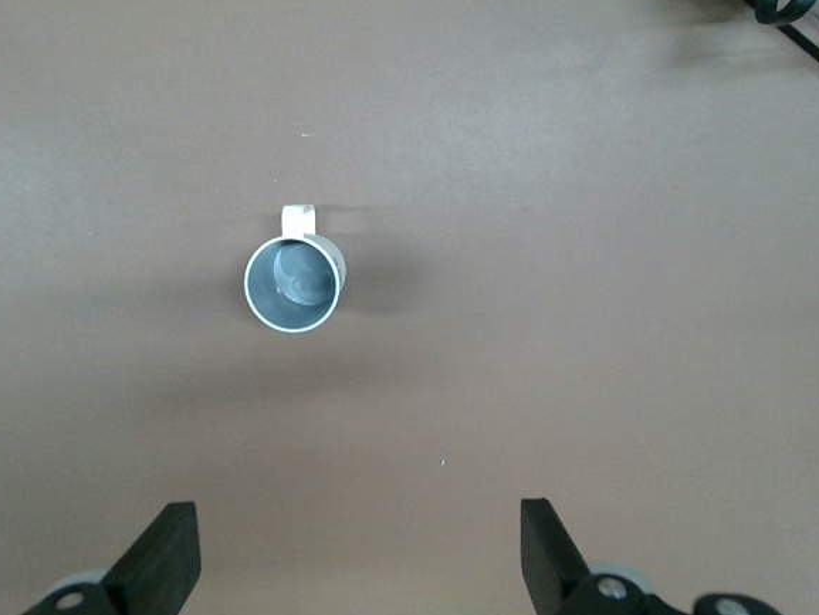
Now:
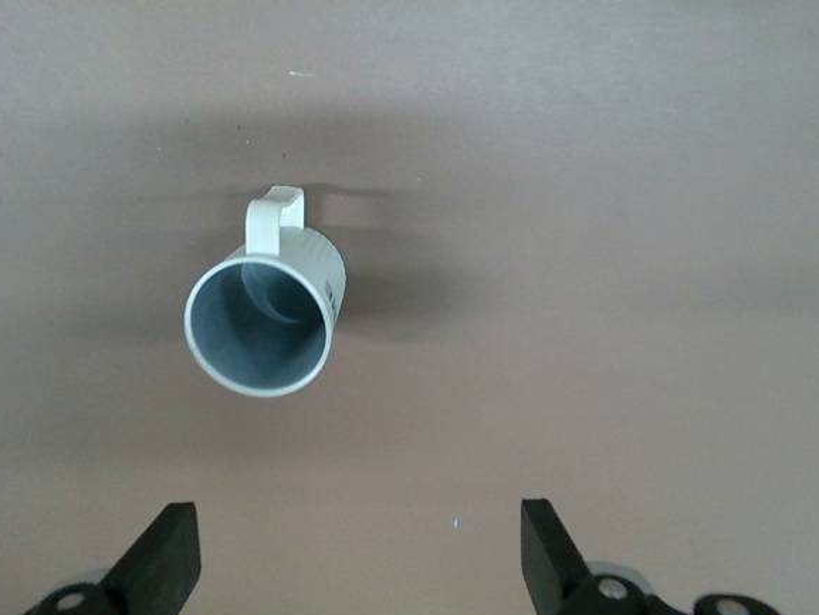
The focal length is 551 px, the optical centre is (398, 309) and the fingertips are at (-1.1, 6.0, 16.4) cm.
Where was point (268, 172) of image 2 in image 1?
[290, 198]
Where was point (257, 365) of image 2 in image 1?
[286, 313]
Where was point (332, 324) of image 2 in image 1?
[340, 287]
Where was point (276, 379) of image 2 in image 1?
[299, 322]
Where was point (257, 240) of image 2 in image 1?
[292, 227]
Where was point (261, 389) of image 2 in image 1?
[288, 328]
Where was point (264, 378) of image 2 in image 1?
[290, 321]
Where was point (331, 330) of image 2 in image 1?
[339, 290]
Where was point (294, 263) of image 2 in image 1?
[314, 240]
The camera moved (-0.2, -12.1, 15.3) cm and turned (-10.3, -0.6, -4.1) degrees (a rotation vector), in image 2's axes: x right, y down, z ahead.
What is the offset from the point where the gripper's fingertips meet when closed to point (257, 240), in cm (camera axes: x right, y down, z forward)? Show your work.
Same point in image 1: (292, 227)
Lens distortion: small
Without the rotation = (292, 227) rotated by (10.3, 0.6, 4.1) degrees = (303, 114)
Shift in y = 114 - 240 = -126 px
Pixels from centre = 114 - 309 = -195 px
Depth = (focal length × move down - pixels from centre × move ahead) / shift = (551 × (-12.1) - (-195) × 15.3) / (-126) = (-6667.1 - (-2983.5)) / (-126) = -3683.6 / (-126) = 29.2 cm
Right of the camera = (x - centre x) × depth / focal length = (257 - 398) × 29.2 / 551 = -7.5 cm
Down from the camera = (y - centre y) × depth / focal length = (240 - 309) × 29.2 / 551 = -3.7 cm
Offset = (right, down, depth) - fingertips = (-7.5, -3.7, 29.2) - (-1.1, 6.0, 16.4) = (-6.4, -9.7, 12.8) cm
Between the fingers? no
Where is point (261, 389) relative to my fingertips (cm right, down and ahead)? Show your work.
Same point in image 1: (288, 328)
Lens distortion: small
Without the rotation = (288, 328) rotated by (10.3, 0.6, 4.1) degrees = (295, 221)
Shift in y = 221 - 389 = -168 px
Pixels from centre = 221 - 309 = -88 px
Depth = (focal length × move down - pixels from centre × move ahead) / shift = (551 × (-12.1) - (-88) × 15.3) / (-168) = (-6667.1 - (-1346.4)) / (-168) = -5320.7 / (-168) = 31.7 cm
Right of the camera = (x - centre x) × depth / focal length = (261 - 398) × 31.7 / 551 = -7.9 cm
Down from the camera = (y - centre y) × depth / focal length = (389 - 309) × 31.7 / 551 = 4.6 cm
Offset = (right, down, depth) - fingertips = (-7.9, 4.6, 31.7) - (-1.1, 6.0, 16.4) = (-6.8, -1.4, 15.3) cm
Between the fingers? no
